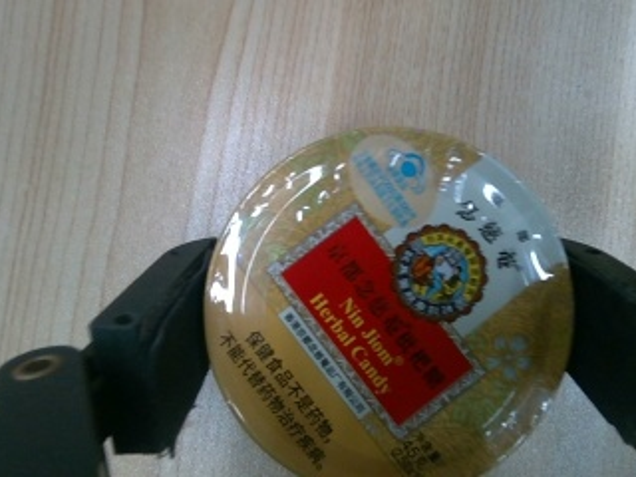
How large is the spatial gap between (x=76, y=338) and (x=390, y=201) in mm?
84

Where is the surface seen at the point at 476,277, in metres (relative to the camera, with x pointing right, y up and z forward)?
(0.027, -0.007, 0.073)

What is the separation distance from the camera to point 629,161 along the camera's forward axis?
10.3 centimetres

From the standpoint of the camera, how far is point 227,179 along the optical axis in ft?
0.346

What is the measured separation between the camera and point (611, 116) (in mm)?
103

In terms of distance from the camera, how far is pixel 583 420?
0.102 metres

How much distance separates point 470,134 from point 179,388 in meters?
0.085

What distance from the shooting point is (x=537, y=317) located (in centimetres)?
7.3

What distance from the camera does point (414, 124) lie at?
0.104 m

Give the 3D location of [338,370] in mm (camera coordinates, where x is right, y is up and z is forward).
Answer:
(4, -22, 73)

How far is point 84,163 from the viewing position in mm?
106

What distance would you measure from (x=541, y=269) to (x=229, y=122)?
0.250 ft

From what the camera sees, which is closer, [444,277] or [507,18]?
[444,277]

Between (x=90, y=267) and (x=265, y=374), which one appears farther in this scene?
(x=90, y=267)

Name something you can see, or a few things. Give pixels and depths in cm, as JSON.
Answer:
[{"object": "round candy tin", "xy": [390, 307], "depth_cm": 7.3}]

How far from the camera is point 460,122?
0.341ft

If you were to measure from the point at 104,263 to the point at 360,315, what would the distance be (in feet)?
0.223
